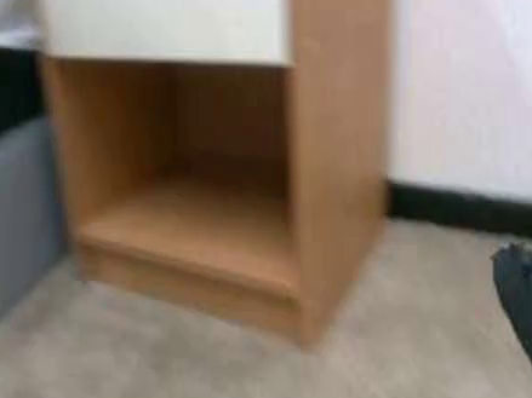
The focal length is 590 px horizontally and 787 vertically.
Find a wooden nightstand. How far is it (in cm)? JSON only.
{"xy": [209, 93], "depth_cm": 107.7}
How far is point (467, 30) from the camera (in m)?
0.82
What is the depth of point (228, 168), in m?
1.04
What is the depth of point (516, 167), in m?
0.84
